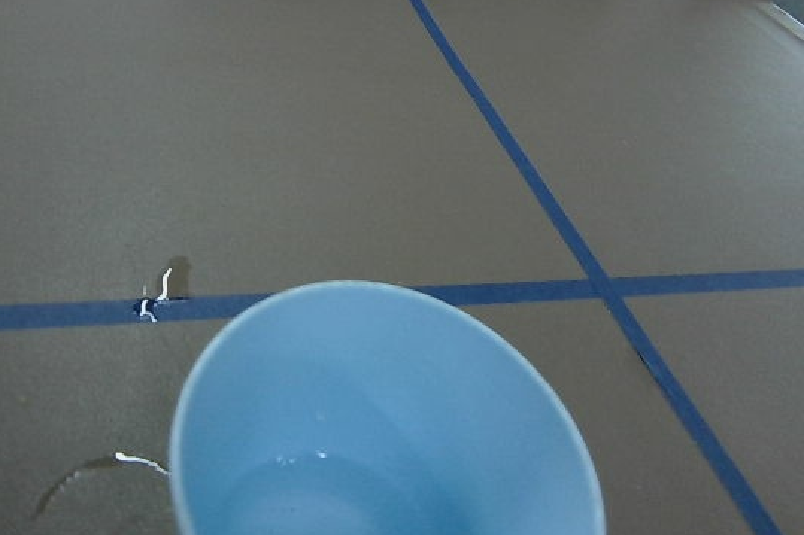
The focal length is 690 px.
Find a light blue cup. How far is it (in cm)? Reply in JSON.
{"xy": [354, 410], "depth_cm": 17.1}
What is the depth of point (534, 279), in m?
0.288
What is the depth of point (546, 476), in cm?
13.6
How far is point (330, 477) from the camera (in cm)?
18.8
